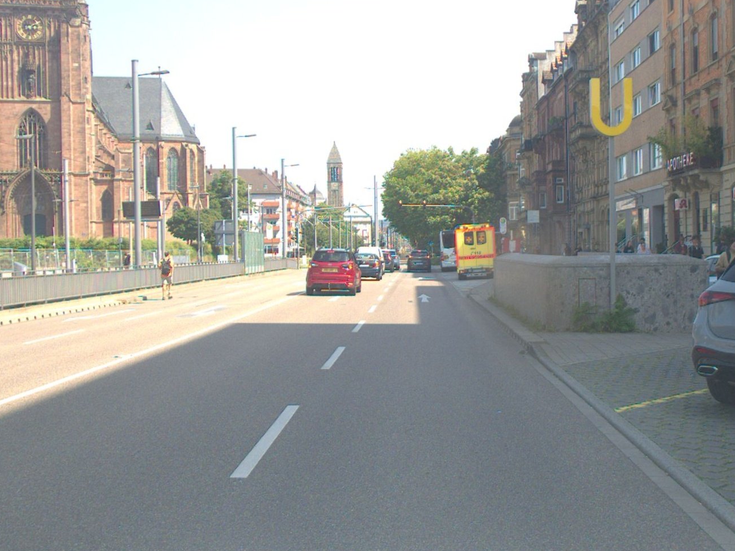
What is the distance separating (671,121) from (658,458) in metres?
43.2

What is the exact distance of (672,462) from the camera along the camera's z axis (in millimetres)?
6633

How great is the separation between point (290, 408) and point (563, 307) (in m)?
8.87

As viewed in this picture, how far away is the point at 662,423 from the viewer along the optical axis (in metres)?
8.05

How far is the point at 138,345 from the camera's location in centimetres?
1577

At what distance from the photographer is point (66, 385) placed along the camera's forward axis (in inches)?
425

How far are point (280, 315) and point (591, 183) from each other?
49.0m

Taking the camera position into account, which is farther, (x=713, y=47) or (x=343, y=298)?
(x=713, y=47)

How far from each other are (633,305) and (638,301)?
0.38ft

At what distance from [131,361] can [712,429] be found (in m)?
8.34

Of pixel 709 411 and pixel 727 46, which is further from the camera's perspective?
pixel 727 46

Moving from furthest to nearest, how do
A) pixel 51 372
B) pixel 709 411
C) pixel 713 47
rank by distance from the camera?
pixel 713 47 > pixel 51 372 > pixel 709 411

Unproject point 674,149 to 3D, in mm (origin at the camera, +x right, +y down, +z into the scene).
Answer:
(14934, -5841, 43641)

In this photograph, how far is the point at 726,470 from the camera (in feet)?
20.5

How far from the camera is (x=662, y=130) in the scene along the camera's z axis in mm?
43645

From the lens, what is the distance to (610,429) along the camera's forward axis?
26.2 feet

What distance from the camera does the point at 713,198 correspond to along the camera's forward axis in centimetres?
4073

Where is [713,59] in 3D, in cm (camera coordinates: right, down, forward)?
(1577, -940, 4071)

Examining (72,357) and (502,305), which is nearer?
(72,357)

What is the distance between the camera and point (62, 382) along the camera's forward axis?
11.0m

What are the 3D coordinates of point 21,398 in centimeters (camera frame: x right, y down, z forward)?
(-358, 121, 979)

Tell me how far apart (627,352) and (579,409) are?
194 inches

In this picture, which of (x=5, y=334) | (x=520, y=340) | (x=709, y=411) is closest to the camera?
(x=709, y=411)
